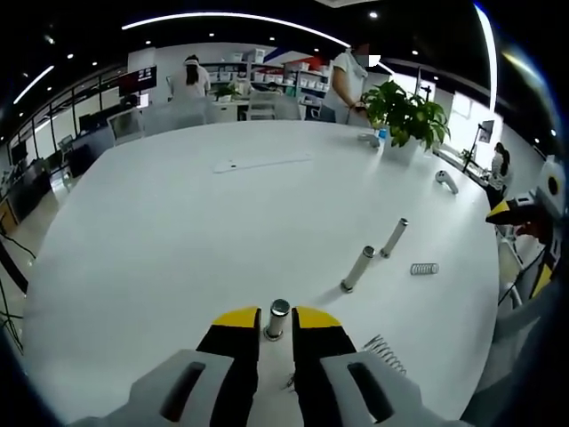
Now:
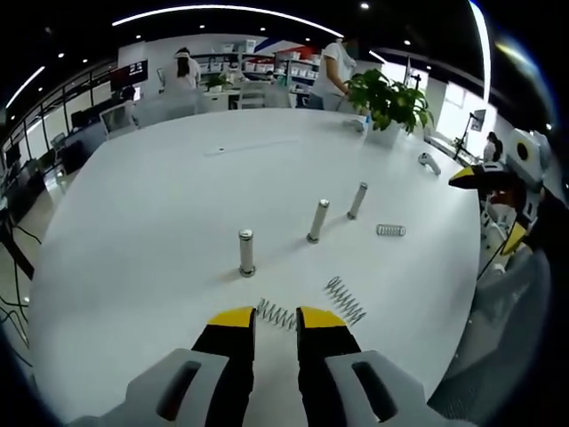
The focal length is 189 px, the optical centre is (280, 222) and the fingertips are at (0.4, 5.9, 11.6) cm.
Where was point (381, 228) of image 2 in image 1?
[415, 267]
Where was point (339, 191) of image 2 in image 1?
[357, 216]
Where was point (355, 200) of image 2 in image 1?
[391, 237]
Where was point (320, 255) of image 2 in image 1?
[353, 301]
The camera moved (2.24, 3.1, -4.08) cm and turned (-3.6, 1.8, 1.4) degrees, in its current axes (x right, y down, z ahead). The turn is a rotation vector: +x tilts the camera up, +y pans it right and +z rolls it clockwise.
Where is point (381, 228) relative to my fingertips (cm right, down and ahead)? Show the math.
In image 1: (415, 267)
Lens distortion: too large to triangulate
Depth ≈ 25.4 cm
Right of the camera ≈ 15.2 cm
Down from the camera ≈ 0.9 cm
From the fingertips = (right, down, depth) − fingertips = (15.2, 0.9, 25.4) − (0.4, 5.9, 11.6) = (14.8, -5.0, 13.8) cm
Is that point where the fingertips would close? no
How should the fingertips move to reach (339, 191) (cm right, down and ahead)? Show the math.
In image 1: (357, 216)
Lens distortion: too large to triangulate
Depth ≈ 32.9 cm
Right of the camera ≈ 10.7 cm
Down from the camera ≈ -5.5 cm
From the fingertips = (right, down, depth) − fingertips = (10.7, -5.5, 32.9) − (0.4, 5.9, 11.6) = (10.3, -11.4, 21.3) cm
Is that point where the fingertips would close? no
